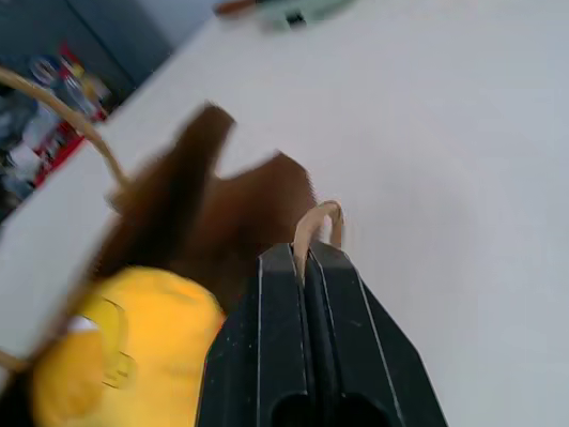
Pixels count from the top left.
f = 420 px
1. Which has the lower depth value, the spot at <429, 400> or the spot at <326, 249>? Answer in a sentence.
Of the spot at <429, 400> and the spot at <326, 249>, the one in front from the camera's view is the spot at <429, 400>.
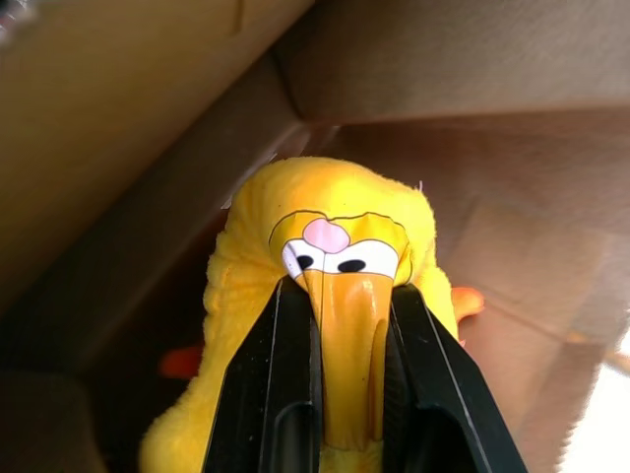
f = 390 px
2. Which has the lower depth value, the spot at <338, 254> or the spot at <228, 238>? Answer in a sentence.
Of the spot at <338, 254> and the spot at <228, 238>, the one in front from the camera's view is the spot at <338, 254>.
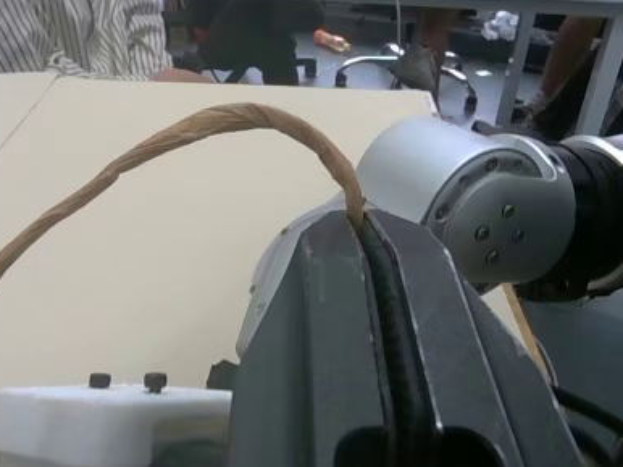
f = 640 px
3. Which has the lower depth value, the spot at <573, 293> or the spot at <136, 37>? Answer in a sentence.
Of the spot at <573, 293> and the spot at <136, 37>, the one in front from the camera's view is the spot at <573, 293>.
